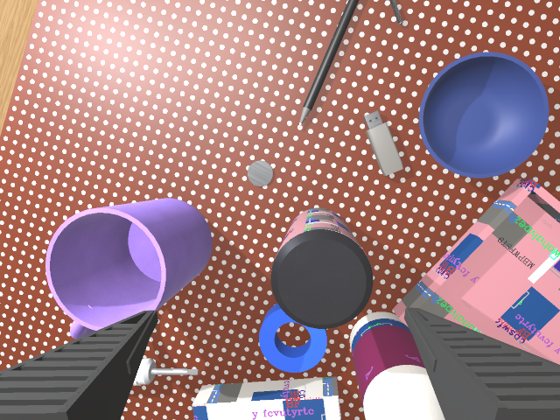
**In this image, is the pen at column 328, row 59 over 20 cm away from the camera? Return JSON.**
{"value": true}

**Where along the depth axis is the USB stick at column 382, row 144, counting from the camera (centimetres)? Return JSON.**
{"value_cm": 28.7}

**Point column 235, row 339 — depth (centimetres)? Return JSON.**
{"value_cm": 32.6}

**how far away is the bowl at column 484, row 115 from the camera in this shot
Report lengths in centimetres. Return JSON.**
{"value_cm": 28.3}

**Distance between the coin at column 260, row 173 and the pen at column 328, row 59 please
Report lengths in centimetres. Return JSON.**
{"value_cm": 11.1}

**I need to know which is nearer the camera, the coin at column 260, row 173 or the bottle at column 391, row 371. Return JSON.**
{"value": "bottle"}

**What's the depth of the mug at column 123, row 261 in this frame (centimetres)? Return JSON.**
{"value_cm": 31.1}

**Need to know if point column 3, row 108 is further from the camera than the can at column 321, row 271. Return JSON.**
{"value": true}

